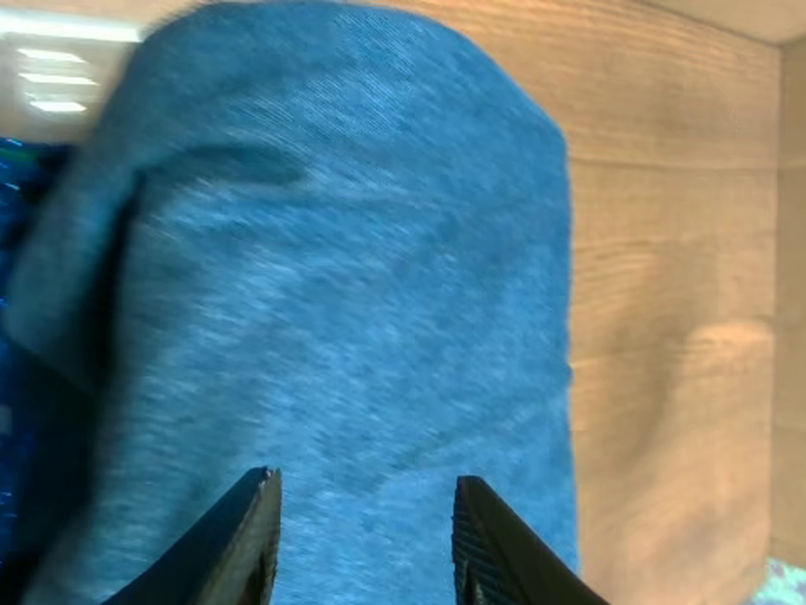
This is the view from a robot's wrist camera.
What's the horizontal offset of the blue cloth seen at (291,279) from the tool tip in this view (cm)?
Estimate: 2.4 centimeters to the left.
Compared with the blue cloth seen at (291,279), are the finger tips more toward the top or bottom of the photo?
The finger tips are nearer the bottom of the photo than the blue cloth seen at (291,279).
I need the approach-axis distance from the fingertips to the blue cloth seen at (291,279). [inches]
Around 4.0 inches to go.
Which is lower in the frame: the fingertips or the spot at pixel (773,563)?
The spot at pixel (773,563) is lower in the frame.
